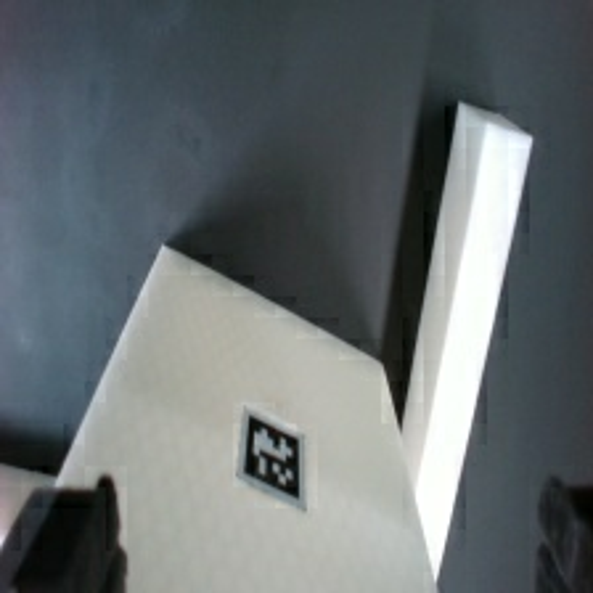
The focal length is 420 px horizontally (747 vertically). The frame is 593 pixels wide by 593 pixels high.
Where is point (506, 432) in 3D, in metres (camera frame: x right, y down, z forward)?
(0.117, 0.045, 0.238)

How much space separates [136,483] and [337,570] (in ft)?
0.21

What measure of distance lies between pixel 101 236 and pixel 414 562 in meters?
0.17

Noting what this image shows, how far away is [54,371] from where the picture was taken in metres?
0.22

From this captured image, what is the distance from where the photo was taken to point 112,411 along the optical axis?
13.3 cm

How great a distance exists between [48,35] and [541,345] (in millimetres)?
258

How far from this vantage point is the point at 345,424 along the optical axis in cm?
17.8

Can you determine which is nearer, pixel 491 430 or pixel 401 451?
pixel 401 451

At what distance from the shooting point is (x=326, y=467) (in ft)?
0.52

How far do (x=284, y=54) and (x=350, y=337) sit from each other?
0.09 m

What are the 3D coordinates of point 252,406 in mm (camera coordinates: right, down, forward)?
(-19, 25, 161)

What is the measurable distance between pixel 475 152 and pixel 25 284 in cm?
21.8

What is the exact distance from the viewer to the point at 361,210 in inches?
8.16

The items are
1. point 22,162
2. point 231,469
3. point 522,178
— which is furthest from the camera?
point 22,162

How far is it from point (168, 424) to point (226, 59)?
99 millimetres

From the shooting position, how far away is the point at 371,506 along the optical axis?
6.10 inches

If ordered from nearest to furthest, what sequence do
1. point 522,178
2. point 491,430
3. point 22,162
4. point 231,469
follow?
point 231,469 < point 522,178 < point 22,162 < point 491,430

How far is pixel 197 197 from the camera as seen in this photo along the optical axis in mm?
204

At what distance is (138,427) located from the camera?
13.3cm

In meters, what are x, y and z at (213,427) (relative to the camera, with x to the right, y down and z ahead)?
(-0.031, 0.027, 0.146)

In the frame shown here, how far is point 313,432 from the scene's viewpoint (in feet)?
0.55

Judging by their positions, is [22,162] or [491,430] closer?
[22,162]

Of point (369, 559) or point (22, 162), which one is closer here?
point (369, 559)
